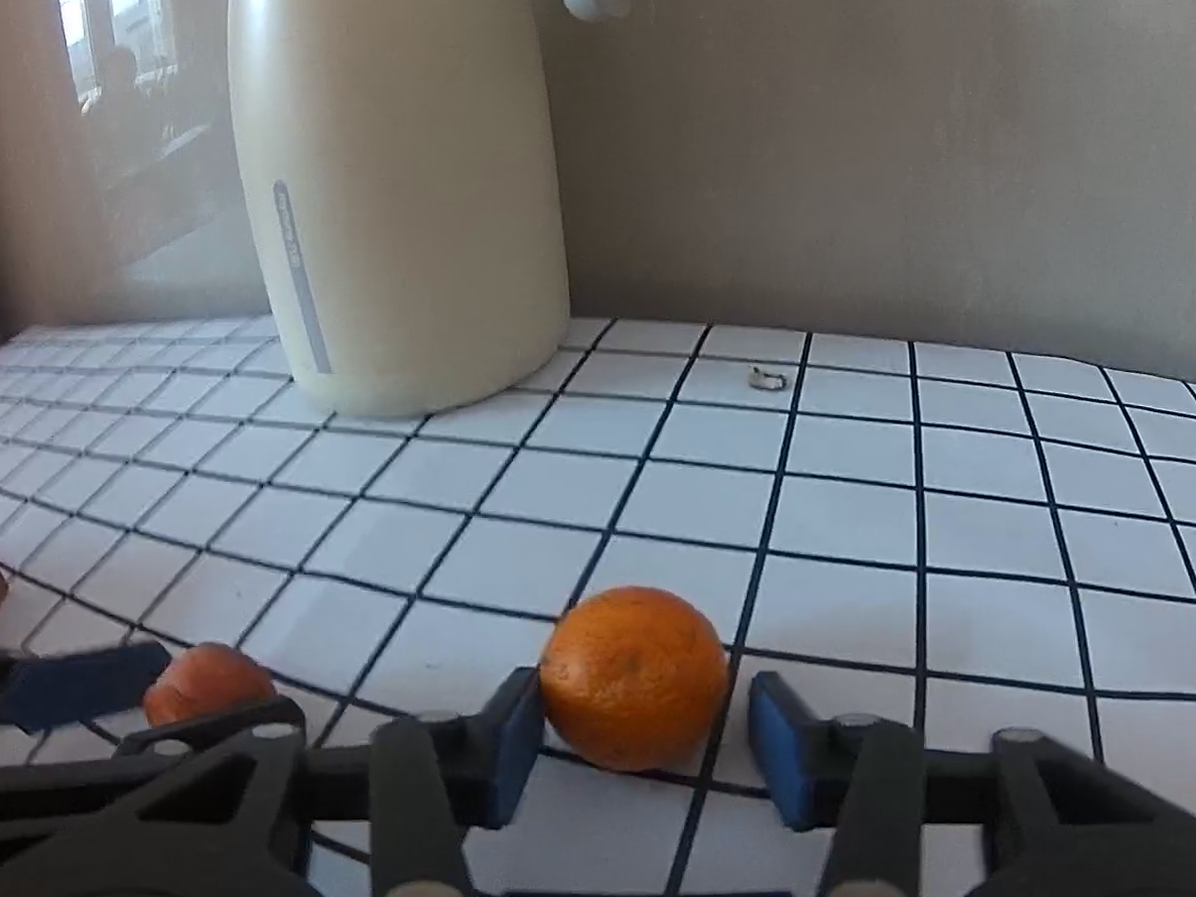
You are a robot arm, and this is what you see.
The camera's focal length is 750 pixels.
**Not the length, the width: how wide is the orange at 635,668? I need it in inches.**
1.5

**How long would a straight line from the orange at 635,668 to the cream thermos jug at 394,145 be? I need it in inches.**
8.0

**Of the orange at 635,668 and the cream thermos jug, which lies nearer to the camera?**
orange

